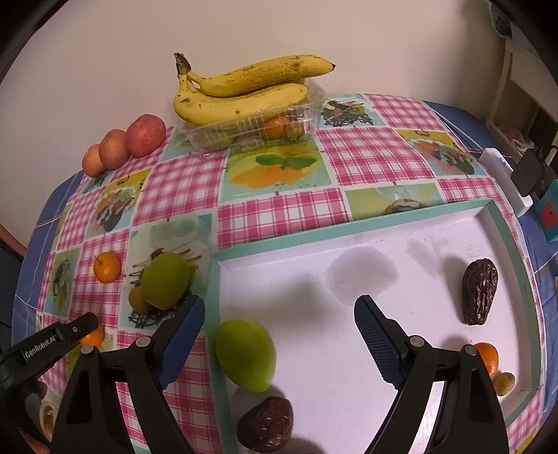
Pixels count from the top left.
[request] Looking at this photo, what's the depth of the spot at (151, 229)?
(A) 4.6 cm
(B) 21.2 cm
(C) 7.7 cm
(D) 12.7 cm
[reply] (B) 21.2 cm
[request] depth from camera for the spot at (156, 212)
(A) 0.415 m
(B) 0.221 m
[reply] (B) 0.221 m
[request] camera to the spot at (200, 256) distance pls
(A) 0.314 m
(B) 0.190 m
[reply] (B) 0.190 m
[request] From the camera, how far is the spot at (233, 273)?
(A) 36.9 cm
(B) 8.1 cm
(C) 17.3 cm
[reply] (C) 17.3 cm
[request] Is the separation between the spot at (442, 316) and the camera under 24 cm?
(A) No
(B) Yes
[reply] (B) Yes
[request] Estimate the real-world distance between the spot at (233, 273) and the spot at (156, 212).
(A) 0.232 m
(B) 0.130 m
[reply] (B) 0.130 m
